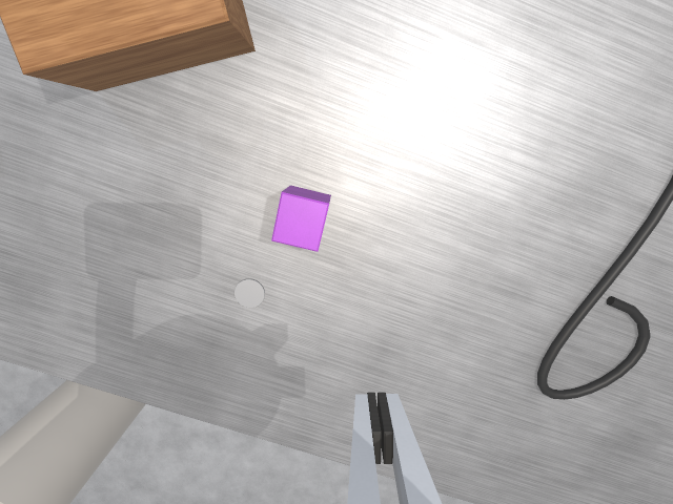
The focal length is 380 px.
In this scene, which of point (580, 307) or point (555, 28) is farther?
point (580, 307)

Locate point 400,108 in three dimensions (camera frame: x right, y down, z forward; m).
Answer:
(0.038, -0.087, 0.231)

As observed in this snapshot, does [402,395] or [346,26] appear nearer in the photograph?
[346,26]

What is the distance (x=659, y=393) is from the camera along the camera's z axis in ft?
0.921

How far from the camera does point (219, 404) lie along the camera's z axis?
0.939 ft

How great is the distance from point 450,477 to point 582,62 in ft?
0.999

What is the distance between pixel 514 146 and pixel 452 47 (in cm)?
7.0

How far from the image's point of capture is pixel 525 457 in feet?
0.973

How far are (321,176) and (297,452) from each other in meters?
1.129

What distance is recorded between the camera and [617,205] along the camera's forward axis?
24.5 centimetres

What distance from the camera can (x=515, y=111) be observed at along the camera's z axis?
231 millimetres

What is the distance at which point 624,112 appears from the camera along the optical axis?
0.231m

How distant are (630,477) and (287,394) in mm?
278

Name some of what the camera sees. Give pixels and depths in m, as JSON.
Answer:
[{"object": "block", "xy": [301, 217], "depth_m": 0.207}, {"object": "coin", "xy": [249, 293], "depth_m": 0.261}]

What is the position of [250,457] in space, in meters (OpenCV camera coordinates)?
(-0.261, 0.625, 1.162)

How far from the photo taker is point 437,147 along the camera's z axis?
237 mm

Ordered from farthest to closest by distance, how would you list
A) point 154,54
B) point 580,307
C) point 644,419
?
point 644,419 → point 580,307 → point 154,54

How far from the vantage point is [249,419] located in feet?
0.950
